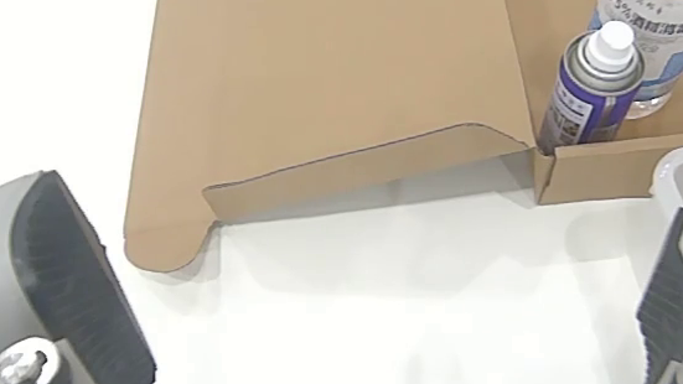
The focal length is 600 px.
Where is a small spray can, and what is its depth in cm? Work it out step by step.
Pixel: (603, 66)
Edge pixels: (557, 80), (631, 102)
Span in pixels = √((631 − 557)² + (102 − 80)²) = 77 px
True span ≈ 4.1 cm
Distance from the camera = focal length × true span / span in pixels = 600 × 4.1 / 77 = 31.9 cm
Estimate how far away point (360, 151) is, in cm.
31.4
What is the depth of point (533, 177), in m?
0.360
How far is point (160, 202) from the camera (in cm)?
39.9
